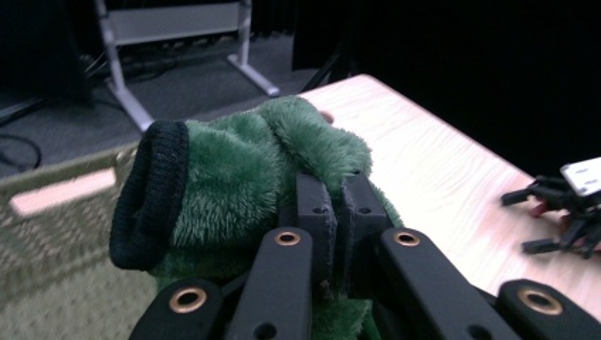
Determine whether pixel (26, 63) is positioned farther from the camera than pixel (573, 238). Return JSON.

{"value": true}

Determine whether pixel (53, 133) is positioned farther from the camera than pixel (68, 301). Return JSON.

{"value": true}

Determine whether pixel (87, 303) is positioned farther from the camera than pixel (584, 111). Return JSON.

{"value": false}

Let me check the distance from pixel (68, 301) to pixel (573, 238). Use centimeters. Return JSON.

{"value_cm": 61.8}

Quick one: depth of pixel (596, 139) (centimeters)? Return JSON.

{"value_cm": 96.6}

